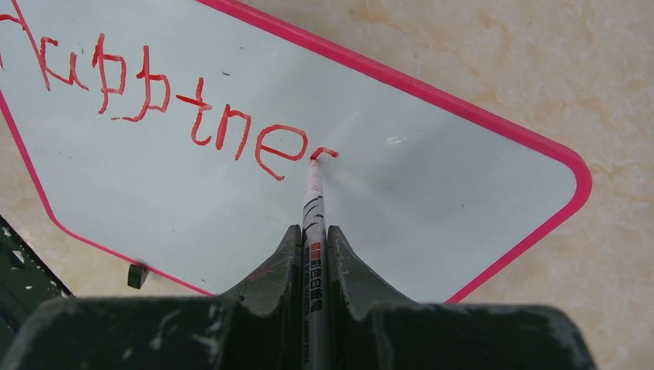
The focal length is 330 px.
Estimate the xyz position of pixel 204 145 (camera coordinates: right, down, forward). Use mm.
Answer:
(-76, -26, 205)

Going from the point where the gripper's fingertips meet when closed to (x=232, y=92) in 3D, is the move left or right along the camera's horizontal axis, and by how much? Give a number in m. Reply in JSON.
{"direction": "left", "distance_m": 0.046}

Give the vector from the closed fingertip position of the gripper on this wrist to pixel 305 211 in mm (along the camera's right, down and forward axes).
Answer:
(-6, -10, 0)

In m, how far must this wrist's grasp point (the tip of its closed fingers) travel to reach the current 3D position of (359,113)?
0.06

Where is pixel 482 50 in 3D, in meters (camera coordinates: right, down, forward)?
(0.174, -0.154, 0.371)

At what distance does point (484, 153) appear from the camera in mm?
158

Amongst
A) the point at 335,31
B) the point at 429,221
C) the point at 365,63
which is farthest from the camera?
the point at 335,31

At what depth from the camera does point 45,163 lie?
0.875 feet

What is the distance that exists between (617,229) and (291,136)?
15.84 inches

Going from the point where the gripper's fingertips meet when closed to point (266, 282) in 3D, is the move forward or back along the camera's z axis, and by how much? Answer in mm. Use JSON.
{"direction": "back", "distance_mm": 65}

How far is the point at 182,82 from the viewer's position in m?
0.18

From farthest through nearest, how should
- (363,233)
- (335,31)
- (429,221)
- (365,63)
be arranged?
1. (335,31)
2. (363,233)
3. (429,221)
4. (365,63)

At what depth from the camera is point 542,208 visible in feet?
0.56

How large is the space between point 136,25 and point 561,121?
1.359ft

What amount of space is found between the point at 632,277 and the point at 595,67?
241mm

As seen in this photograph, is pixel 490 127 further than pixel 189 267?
No

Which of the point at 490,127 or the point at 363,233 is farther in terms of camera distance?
the point at 363,233

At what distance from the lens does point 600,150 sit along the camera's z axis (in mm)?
371

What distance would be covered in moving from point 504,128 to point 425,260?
0.10m

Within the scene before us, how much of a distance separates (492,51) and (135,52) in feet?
1.17

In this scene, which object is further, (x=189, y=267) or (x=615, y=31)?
(x=615, y=31)

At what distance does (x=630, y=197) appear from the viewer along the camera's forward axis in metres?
0.37

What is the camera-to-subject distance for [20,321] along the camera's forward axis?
357mm

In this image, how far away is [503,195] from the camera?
0.560 feet

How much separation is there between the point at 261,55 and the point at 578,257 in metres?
0.41

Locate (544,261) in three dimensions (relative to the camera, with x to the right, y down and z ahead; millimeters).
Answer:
(244, 83, 370)

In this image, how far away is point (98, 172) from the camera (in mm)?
256
